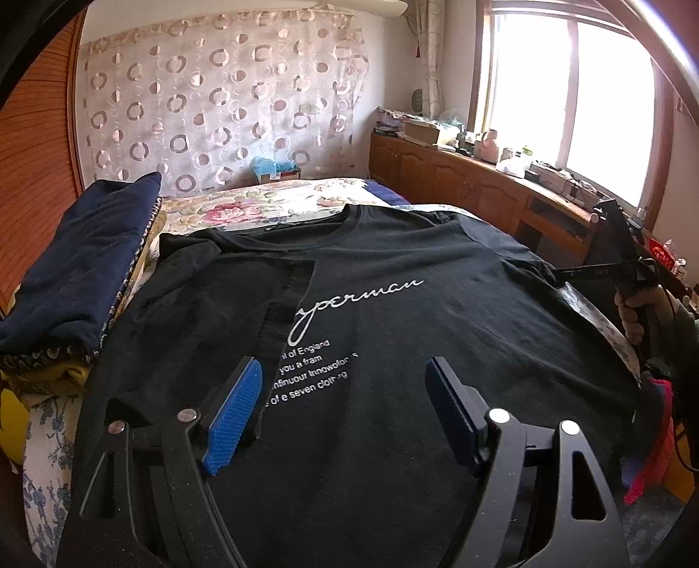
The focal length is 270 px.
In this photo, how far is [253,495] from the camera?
112 millimetres

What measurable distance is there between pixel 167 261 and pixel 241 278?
0.089 meters

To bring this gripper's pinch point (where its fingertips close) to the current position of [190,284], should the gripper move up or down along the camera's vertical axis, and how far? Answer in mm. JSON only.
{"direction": "up", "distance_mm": 44}

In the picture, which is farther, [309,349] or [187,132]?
[187,132]

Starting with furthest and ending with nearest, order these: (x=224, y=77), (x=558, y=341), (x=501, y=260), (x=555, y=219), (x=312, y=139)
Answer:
(x=312, y=139)
(x=224, y=77)
(x=555, y=219)
(x=501, y=260)
(x=558, y=341)

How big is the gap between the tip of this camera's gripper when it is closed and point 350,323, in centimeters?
9.5

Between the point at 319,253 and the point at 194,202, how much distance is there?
119.7 centimetres

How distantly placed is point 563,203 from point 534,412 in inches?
53.01

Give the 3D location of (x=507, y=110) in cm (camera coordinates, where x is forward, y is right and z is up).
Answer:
(133.9, 119.2, 132.2)

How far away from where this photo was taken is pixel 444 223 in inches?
14.93

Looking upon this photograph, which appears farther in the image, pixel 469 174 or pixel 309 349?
pixel 469 174

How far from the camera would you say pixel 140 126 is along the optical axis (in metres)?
1.197

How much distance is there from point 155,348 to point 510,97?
7.438 feet

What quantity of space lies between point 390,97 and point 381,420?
253.2cm

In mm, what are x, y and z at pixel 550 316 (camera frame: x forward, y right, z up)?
(247, 242, -27)

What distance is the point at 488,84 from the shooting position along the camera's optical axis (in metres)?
1.338

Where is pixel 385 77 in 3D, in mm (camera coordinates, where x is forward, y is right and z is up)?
(1754, 361, 1848)

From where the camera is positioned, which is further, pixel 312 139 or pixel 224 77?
pixel 312 139

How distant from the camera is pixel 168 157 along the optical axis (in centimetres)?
144.8

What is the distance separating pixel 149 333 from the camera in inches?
7.07

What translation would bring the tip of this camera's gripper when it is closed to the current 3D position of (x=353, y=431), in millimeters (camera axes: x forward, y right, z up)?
(20, 7, -51)

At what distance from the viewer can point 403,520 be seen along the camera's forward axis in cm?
10.5

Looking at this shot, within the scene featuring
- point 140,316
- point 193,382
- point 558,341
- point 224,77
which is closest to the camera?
point 193,382

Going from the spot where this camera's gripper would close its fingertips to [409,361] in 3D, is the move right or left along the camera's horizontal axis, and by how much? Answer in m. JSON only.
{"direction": "right", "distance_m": 0.051}

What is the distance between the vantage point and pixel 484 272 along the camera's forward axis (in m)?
0.306

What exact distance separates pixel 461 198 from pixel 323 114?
123.4cm

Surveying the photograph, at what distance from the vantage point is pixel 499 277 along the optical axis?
302 mm
